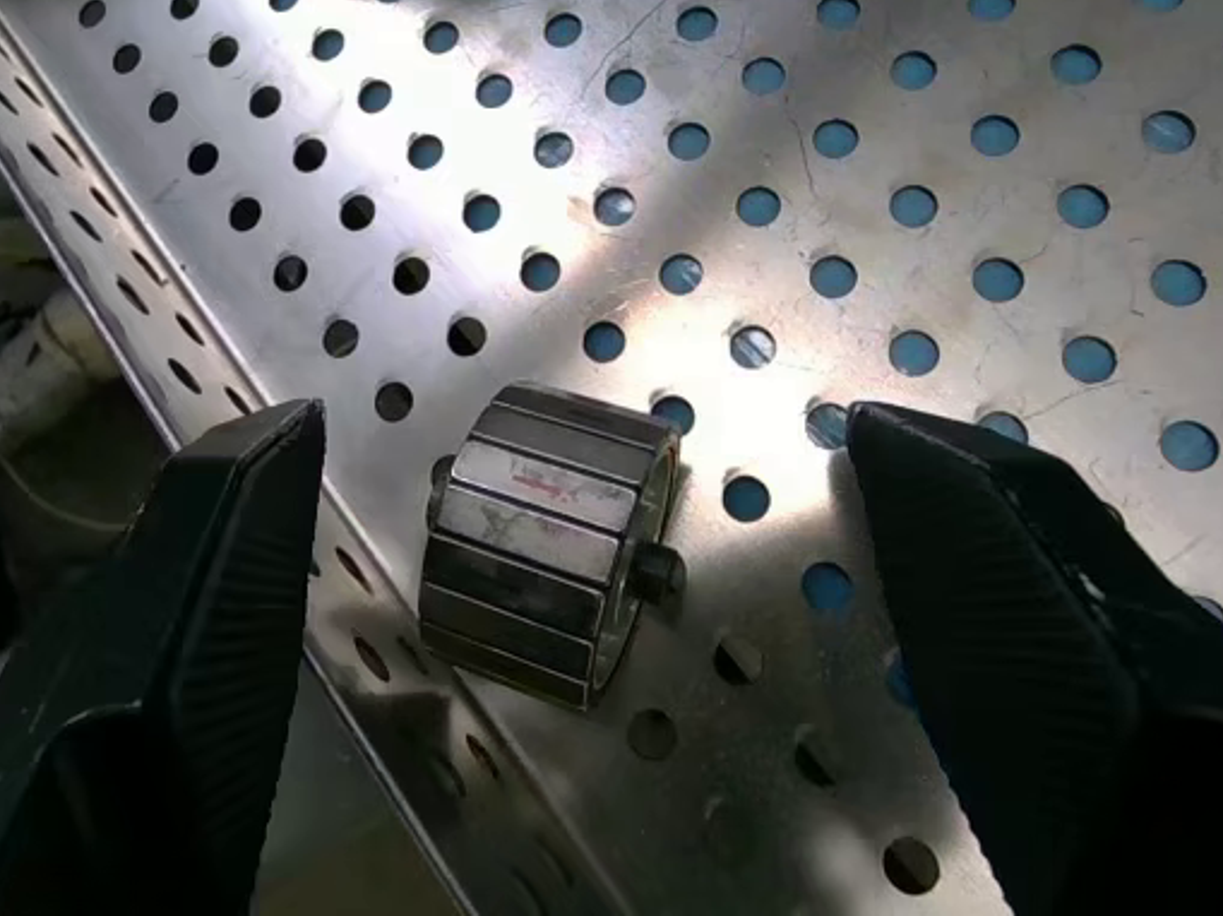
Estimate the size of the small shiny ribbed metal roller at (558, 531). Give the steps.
True span ≈ 3.3 cm
Opposite edges: (514, 685), (595, 403)
Span in pixels = √((595 − 514)² + (685 − 403)²) = 293 px
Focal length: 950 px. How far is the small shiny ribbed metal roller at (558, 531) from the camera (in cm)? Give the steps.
Distance from the camera = focal length × true span / span in pixels = 950 × 3.3 / 293 = 10.7 cm
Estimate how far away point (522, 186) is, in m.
0.138
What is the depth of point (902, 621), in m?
0.089
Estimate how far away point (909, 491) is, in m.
0.090
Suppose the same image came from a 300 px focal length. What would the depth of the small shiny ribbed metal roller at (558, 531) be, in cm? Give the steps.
Distance from the camera = focal length × true span / span in pixels = 300 × 3.3 / 293 = 3.4 cm
